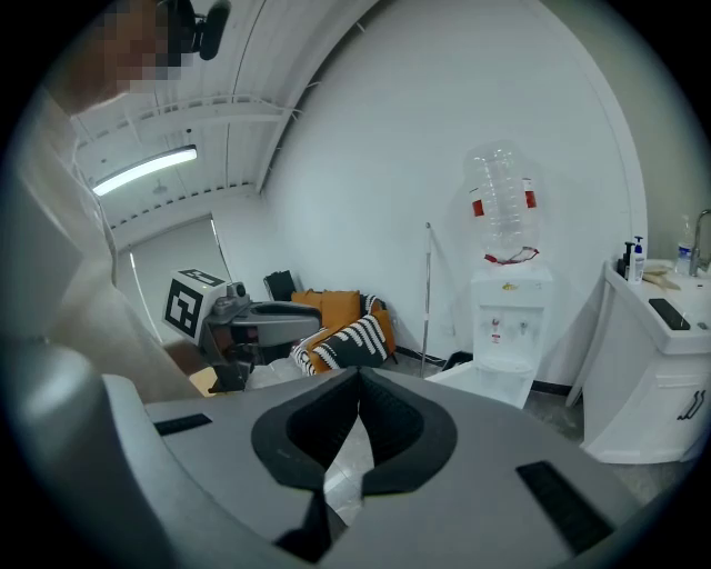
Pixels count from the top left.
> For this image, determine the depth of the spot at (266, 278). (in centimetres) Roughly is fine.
241 cm.
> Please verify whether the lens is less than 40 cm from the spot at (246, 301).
Yes.
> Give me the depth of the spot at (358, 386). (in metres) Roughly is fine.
0.10 m.
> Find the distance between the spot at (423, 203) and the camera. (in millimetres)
867 mm.
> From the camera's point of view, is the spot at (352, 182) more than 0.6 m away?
Yes.
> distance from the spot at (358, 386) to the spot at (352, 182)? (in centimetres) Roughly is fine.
139 cm.
